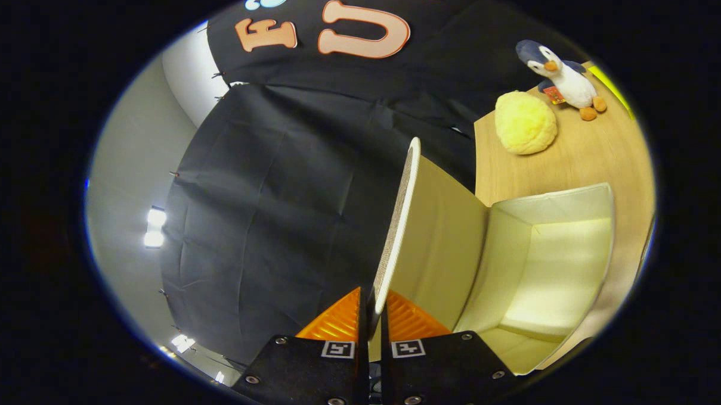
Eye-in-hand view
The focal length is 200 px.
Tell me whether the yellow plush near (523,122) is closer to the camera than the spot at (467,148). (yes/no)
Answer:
Yes
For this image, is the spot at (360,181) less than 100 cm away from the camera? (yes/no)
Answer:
Yes
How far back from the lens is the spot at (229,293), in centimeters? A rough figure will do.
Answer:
73
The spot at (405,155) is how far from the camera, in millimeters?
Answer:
870
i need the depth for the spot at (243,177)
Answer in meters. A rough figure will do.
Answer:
0.82
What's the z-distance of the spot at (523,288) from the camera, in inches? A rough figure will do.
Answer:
9
